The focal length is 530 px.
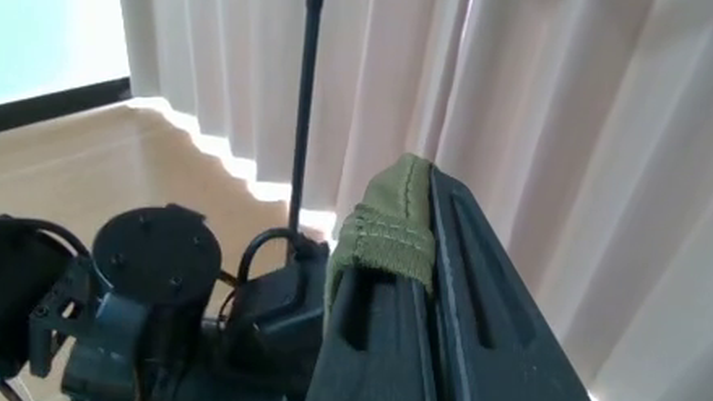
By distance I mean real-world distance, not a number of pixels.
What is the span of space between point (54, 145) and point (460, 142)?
1.300 metres

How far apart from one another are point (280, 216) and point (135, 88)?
2.193 ft

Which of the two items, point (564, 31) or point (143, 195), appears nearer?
point (564, 31)

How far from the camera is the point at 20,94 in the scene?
1758 mm

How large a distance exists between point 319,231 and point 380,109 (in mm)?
446

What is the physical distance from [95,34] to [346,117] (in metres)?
1.101

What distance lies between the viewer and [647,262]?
33.51 inches

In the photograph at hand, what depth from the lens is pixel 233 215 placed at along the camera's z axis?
1.411 metres

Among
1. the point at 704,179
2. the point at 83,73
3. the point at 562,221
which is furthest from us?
the point at 83,73

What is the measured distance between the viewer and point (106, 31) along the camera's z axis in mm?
1779

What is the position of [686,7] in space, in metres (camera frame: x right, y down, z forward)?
(0.432, -0.253, 0.664)

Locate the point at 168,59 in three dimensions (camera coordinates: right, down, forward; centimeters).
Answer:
(-51.9, -39.1, 147.5)

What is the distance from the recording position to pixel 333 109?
1.187m

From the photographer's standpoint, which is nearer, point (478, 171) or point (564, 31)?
point (564, 31)

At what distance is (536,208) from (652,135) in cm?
23.3

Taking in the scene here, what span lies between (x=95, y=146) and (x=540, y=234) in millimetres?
1341

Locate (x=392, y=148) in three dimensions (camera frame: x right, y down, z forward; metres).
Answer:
(0.078, -0.110, 1.118)

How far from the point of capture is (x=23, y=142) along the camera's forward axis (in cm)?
163.7

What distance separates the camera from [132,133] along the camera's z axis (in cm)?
168.1

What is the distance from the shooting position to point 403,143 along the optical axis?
110.2cm

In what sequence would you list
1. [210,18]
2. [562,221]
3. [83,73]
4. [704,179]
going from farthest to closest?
[83,73] → [210,18] → [562,221] → [704,179]

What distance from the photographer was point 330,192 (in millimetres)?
1344

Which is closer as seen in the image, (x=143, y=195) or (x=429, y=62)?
(x=429, y=62)
